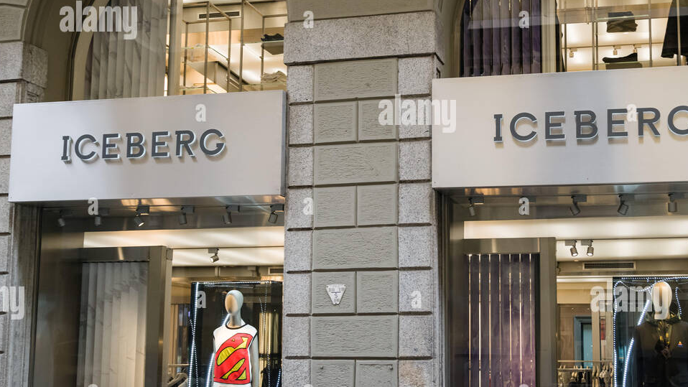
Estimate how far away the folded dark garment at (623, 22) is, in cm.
1012.5
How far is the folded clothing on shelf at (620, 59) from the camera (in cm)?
1000.8
